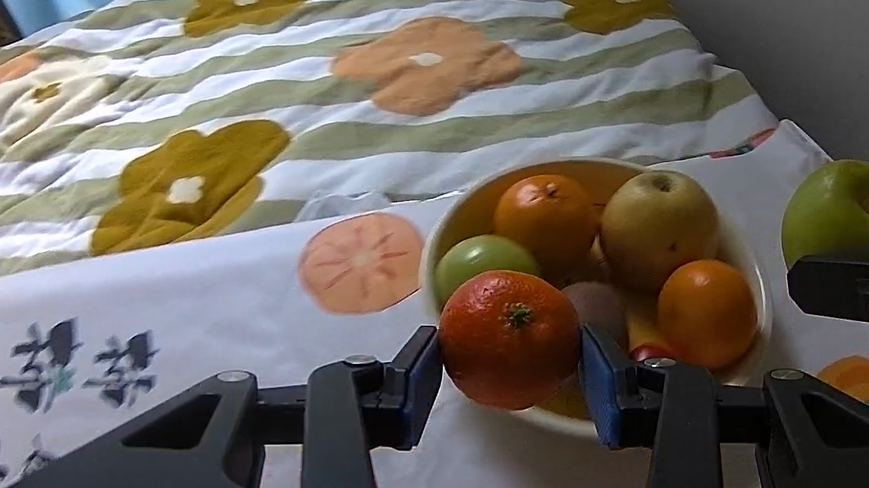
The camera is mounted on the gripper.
> The flowered quilt at x=233, y=101 and the small orange fruit at x=511, y=341: which of them is farther from the lens?
The flowered quilt is farther.
> need width of the small orange fruit at x=511, y=341
Roughly is fine.
I'd put it at 34 mm.
